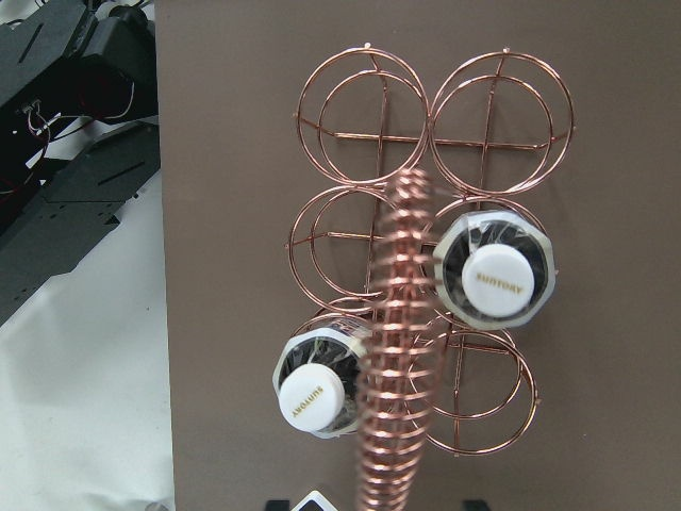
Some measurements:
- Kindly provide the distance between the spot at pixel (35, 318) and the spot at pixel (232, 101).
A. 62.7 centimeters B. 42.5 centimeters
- B. 42.5 centimeters
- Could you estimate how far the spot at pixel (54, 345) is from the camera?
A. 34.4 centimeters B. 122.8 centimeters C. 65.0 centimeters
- C. 65.0 centimeters
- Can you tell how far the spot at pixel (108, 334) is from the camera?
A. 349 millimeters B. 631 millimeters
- B. 631 millimeters
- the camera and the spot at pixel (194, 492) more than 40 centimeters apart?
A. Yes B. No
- A. Yes
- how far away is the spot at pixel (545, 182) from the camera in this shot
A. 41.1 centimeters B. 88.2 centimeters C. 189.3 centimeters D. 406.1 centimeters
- A. 41.1 centimeters
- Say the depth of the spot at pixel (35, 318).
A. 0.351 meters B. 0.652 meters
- B. 0.652 meters
